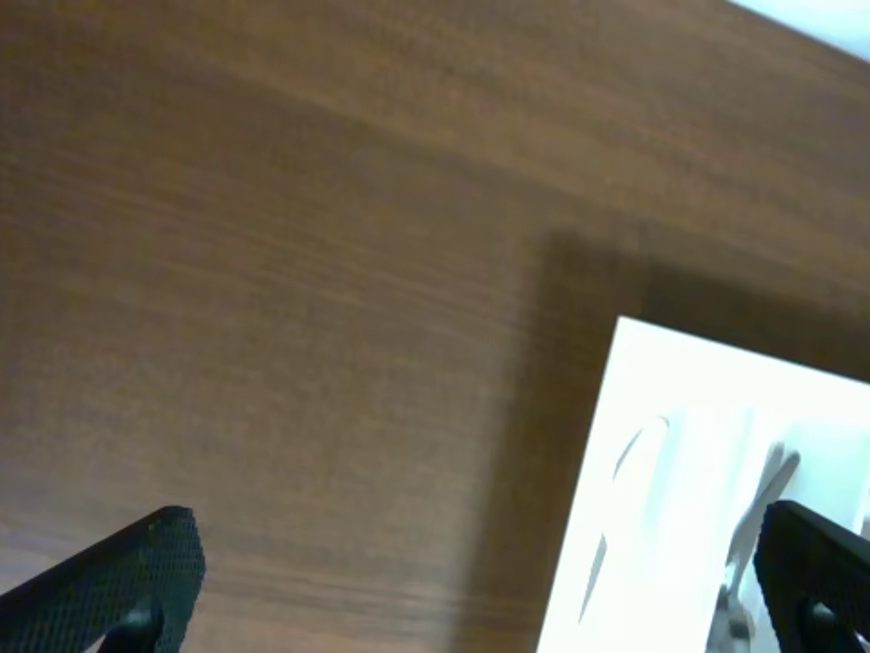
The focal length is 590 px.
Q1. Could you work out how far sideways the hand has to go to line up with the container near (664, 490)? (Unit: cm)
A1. 11.0 cm to the right to line up with the container near (664, 490).

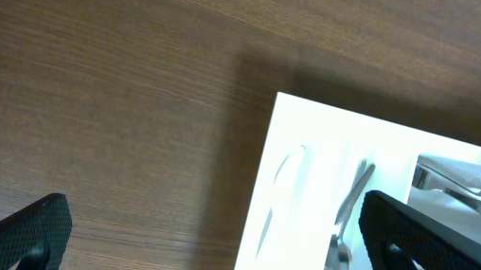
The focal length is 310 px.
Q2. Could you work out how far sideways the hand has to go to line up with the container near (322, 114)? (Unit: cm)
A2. 10.6 cm to the right to line up with the container near (322, 114).

